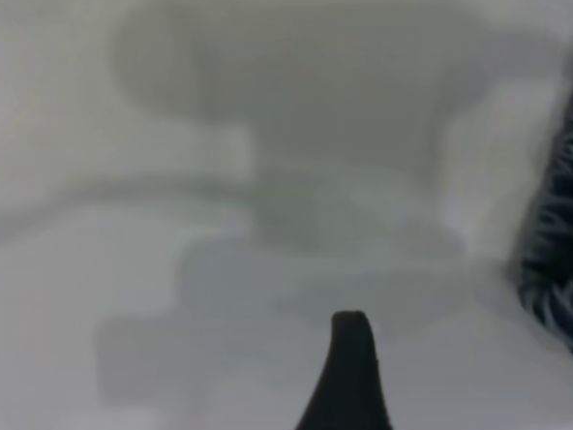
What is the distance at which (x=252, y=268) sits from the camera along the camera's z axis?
13.5 cm

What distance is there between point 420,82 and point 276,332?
66 millimetres

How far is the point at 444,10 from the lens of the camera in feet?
0.45

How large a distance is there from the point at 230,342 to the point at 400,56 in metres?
0.08

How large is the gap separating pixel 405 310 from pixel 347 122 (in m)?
0.05

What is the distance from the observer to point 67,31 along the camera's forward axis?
128 mm

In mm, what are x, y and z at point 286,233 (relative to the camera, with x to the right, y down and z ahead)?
(0, 4, 136)

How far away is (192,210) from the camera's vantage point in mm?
133

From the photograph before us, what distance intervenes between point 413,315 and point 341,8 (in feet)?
0.24

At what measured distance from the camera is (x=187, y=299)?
13.4 centimetres

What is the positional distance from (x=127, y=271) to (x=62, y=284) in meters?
0.01

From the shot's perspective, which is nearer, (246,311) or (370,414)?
(370,414)

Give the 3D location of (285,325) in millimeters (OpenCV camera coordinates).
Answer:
(0, 26, 136)

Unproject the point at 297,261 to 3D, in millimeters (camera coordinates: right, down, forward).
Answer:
(3, 11, 136)

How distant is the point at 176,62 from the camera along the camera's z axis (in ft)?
0.43

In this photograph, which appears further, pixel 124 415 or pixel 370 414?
pixel 124 415

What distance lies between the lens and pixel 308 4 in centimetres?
13.3

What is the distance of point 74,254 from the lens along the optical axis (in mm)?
130

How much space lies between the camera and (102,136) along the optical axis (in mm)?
129
